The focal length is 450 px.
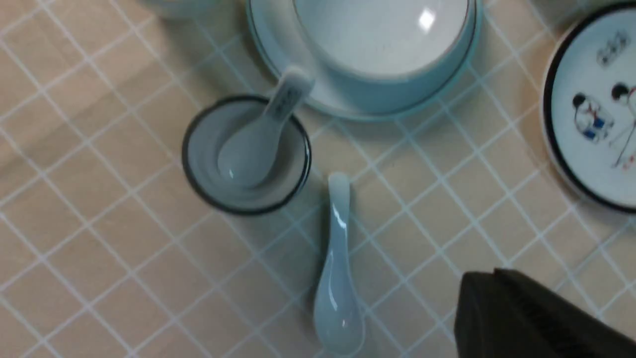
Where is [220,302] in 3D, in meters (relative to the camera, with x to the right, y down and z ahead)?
(-0.082, 0.089, 0.349)

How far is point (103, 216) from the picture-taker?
0.331m

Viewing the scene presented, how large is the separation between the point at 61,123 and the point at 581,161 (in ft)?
1.362

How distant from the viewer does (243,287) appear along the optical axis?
352mm

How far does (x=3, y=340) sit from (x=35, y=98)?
0.175 metres

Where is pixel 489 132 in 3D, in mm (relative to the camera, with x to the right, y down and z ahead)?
(137, -46, 383)

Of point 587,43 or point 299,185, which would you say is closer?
point 299,185

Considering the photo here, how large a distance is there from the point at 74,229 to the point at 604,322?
45.3 centimetres

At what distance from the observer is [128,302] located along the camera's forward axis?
33.7 cm

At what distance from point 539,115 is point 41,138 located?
0.392 m

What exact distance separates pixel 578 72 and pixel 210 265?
1.136 ft

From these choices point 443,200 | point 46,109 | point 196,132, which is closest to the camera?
point 196,132

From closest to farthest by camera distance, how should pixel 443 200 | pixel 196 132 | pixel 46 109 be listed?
pixel 196 132 → pixel 46 109 → pixel 443 200

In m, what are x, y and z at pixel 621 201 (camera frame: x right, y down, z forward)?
(0.253, 0.012, 0.389)

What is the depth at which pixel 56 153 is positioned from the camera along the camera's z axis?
1.061 feet

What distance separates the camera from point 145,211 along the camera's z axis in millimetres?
336

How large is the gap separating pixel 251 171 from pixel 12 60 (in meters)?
0.182

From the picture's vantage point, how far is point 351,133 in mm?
361

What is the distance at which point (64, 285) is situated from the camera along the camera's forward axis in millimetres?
328

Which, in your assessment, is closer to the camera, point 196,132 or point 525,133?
point 196,132

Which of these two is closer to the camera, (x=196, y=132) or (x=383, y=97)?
(x=196, y=132)

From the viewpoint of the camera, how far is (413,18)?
1.178 feet

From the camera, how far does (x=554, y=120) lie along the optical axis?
386mm
